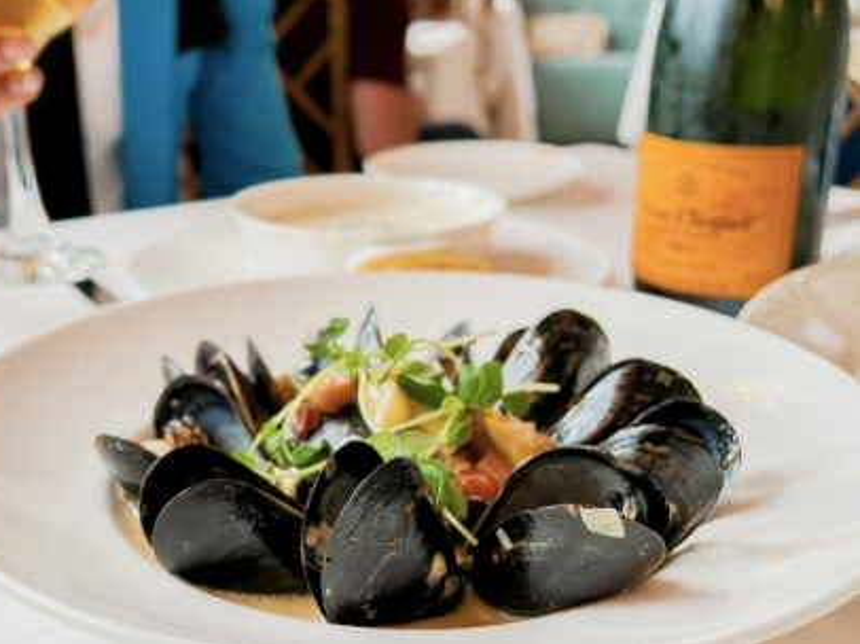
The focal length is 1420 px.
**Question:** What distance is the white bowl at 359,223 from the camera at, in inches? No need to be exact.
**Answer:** 29 inches.

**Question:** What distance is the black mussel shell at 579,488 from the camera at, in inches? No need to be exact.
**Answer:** 17 inches.

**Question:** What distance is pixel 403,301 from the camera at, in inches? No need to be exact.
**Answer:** 23 inches.

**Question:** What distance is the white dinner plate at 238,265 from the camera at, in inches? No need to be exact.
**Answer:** 27 inches.

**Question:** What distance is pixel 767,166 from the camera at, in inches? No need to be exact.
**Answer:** 23 inches.

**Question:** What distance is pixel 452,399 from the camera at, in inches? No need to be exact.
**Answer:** 19 inches.

